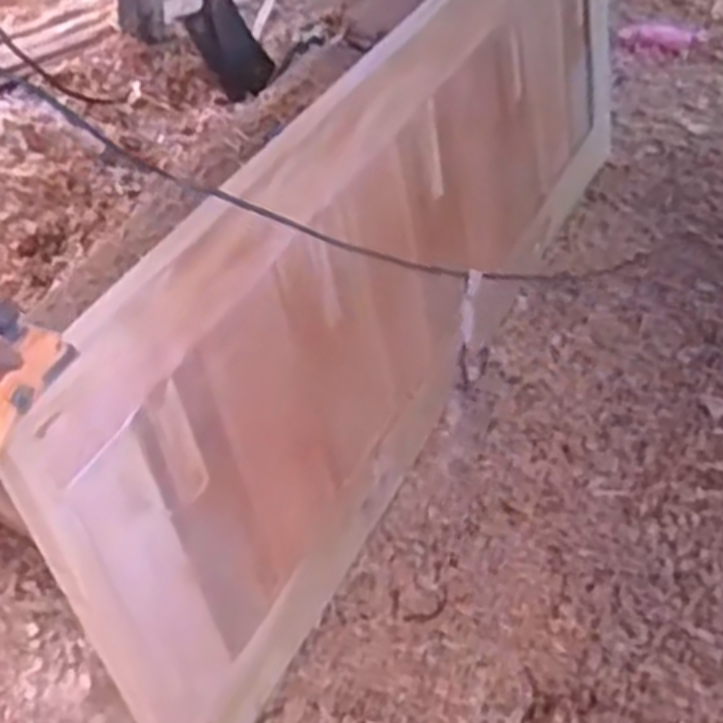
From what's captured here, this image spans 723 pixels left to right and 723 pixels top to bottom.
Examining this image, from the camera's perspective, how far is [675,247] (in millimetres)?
2599

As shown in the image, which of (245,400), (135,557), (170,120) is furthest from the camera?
(170,120)

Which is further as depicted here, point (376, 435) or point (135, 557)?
point (376, 435)

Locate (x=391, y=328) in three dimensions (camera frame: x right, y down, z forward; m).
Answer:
(0.052, -0.058, 1.825)

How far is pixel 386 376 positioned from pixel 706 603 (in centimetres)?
68.0

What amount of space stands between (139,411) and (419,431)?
84.1cm

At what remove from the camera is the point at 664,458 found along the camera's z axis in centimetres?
202.4

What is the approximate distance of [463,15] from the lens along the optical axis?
1.866 m

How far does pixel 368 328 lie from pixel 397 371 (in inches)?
6.09

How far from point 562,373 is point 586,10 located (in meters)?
0.910

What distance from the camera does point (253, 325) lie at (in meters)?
1.387

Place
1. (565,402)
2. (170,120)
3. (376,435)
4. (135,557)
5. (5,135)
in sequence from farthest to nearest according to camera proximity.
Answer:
1. (170,120)
2. (5,135)
3. (565,402)
4. (376,435)
5. (135,557)

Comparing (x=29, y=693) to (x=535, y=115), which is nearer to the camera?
(x=29, y=693)

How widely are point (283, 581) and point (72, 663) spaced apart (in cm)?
35.3

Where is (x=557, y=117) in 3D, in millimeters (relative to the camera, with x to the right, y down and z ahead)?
(465, -581, 2489)

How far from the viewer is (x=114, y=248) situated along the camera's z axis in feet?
5.008

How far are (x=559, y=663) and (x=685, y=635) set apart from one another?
22.8 cm

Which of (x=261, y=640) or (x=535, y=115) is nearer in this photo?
(x=261, y=640)

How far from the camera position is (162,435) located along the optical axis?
1266mm

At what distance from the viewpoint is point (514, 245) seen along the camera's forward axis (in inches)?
87.57

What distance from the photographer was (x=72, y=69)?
2.739 metres

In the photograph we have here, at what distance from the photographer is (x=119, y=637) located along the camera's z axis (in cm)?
126.0

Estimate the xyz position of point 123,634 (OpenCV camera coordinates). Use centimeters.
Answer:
(-30.5, 35.0, 126.6)
